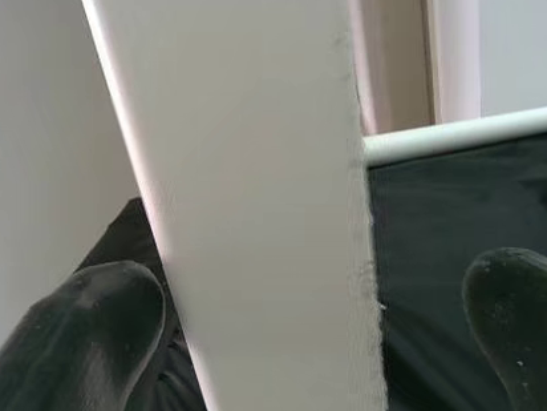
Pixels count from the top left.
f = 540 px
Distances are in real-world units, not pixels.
Between the point at (x=311, y=169) and the point at (x=125, y=113), the distance is 30 mm.
Relative to the camera, the point at (x=213, y=322) sits at a depth of 96 mm.
Seen from the camera, the point at (x=333, y=264) lies at a depth of 91 mm.
In this image, the depth of the point at (x=272, y=11) is roughly 77 mm.
